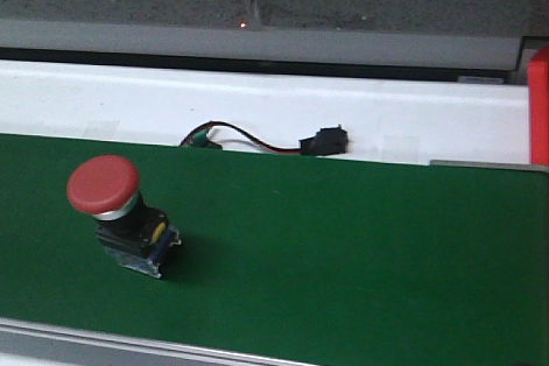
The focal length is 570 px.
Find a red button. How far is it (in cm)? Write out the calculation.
Location: (101, 185)
Edges: (67, 193), (139, 175)
Apparent size = √((139 - 67)² + (193 - 175)²) = 74 px
Actual size ≈ 3.7 cm
Distance from the camera = focal length · actual size / apparent size = 570 · 3.7 / 74 = 28.5 cm
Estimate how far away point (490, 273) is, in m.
0.328
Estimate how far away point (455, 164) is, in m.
0.372
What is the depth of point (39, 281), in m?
0.364
